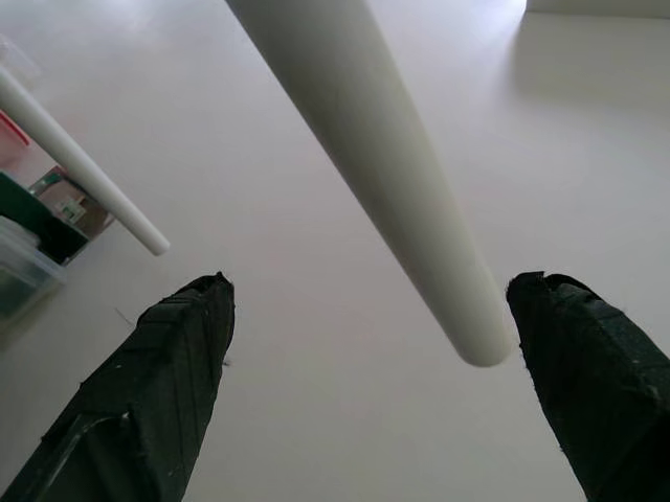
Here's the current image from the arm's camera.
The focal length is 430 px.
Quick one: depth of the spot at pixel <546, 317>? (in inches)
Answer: It's roughly 3.4 inches from the lens.
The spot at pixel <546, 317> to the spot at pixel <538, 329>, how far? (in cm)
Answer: It's about 0.5 centimeters.
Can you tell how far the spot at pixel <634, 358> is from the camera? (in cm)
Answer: I'd say 6.6 centimeters.
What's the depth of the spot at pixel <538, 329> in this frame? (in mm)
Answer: Maybe 89 millimeters.
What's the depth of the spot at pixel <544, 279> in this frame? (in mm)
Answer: I'd say 95 millimeters.
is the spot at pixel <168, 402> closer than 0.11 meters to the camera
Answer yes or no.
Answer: yes
